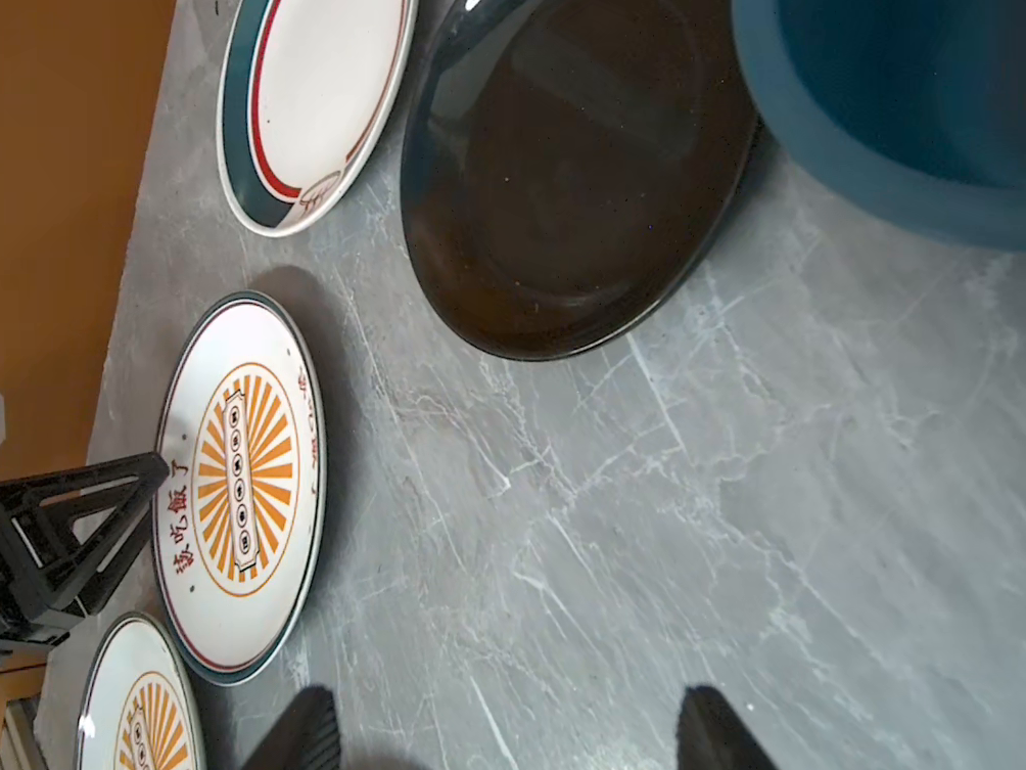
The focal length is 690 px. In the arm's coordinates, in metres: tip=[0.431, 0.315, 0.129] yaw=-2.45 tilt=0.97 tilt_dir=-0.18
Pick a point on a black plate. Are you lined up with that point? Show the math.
Black plate: pixel (585, 120)
Spot straight below the gripper: (799, 613)
Gap right in the image ≈ -0.058 m
Gap up in the image ≈ 0.147 m
Image right, in the arm's axes = (cos(yaw), sin(yaw)) = (cos(-2.45), sin(-2.45)) = (-0.770, -0.638)
Image up, in the arm's axes = (-sin(yaw), cos(yaw)) = (0.638, -0.770)
Move = gap right × image right + gap up × image up = -0.058 × (-0.770, -0.638) + 0.147 × (0.638, -0.770) = (0.138, -0.076) m
New position = tip + move = (0.431, 0.315) + (0.138, -0.076) = (0.569, 0.239) m
Length of the move = √(0.138² + (-0.076)²) = 0.158 m
Lined up (within 0.02 m)? 0.158 ≥ 0.02, so no
